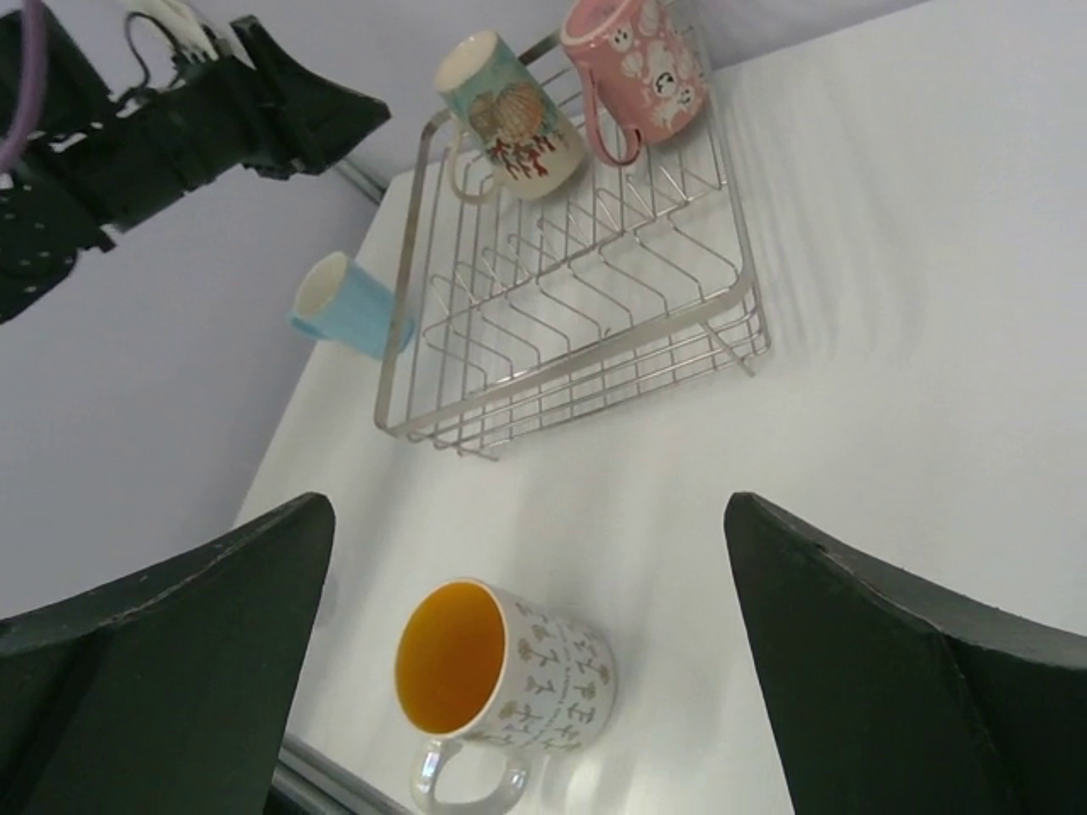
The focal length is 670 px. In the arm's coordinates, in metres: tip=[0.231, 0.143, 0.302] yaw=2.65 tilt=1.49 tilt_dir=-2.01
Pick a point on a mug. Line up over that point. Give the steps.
Mug: at (469, 674)
Spot straight below the gripper: (849, 709)
Gap right in the picture ≈ -0.209 m
Gap up in the picture ≈ 0.035 m
Picture right, in the arm's axes = (cos(yaw), sin(yaw)) = (cos(2.65), sin(2.65)) = (-0.882, 0.472)
Picture up, in the arm's axes = (-sin(yaw), cos(yaw)) = (-0.472, -0.882)
Move = gap right × picture right + gap up × picture up = -0.209 × (-0.882, 0.472) + 0.035 × (-0.472, -0.882) = (0.168, -0.130) m
Target = tip + move = (0.231, 0.143) + (0.168, -0.130) = (0.399, 0.013) m
Length of the move = √(0.168² + (-0.130)²) = 0.212 m
Lined up before the move (within 0.02 m)? 0.212 ≥ 0.02, so no
